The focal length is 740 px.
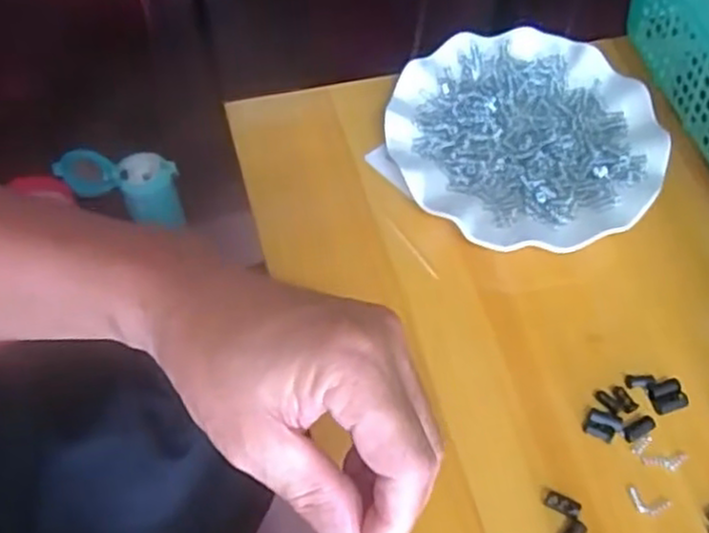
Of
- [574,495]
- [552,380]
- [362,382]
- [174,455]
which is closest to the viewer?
[362,382]

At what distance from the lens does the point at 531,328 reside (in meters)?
0.446

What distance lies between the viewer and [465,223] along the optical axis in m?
0.454

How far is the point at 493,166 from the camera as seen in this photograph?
1.615 ft

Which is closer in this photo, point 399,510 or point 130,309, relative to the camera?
point 399,510

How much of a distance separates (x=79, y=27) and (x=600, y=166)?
549 millimetres

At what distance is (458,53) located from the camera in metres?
0.539

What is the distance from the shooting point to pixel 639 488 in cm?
38.5

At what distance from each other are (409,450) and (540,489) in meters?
0.175

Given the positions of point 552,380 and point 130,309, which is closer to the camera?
point 130,309

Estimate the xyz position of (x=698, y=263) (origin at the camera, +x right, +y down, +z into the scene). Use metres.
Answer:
(0.224, 0.000, 0.471)

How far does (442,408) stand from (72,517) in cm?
23.1

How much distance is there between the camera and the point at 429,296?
1.495ft

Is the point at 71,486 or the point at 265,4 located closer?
the point at 71,486

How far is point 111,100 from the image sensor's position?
0.840 metres

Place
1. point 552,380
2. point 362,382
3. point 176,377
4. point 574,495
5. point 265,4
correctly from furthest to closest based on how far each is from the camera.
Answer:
point 265,4, point 552,380, point 574,495, point 176,377, point 362,382

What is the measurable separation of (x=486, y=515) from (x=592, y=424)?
0.081 m

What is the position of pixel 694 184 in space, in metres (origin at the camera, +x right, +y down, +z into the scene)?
(0.235, -0.054, 0.505)

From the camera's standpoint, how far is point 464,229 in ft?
1.482

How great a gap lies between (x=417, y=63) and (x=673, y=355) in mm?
263

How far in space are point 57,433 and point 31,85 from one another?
0.484 m

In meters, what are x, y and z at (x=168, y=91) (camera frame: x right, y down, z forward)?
(-0.204, -0.189, 0.850)

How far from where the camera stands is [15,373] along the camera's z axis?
0.479 metres
